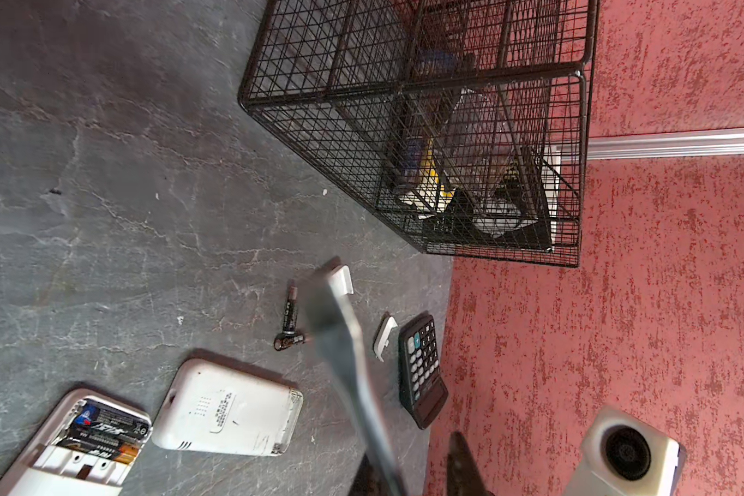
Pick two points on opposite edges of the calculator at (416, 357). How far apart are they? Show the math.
Physical size ≈ 15.9 cm
Endpoints: (409, 321), (429, 425)
Size in the image = √((429 - 409)² + (425 - 321)²) = 106 px
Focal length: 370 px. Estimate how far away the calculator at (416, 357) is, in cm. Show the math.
Distance = focal length · physical size / size in the image = 370 · 15.9 / 106 = 55.5 cm
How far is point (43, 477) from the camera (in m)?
0.181
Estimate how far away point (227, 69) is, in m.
0.279
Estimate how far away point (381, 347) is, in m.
0.516
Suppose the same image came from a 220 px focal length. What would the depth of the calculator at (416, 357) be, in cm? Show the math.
Distance = focal length · physical size / size in the image = 220 · 15.9 / 106 = 33.0 cm
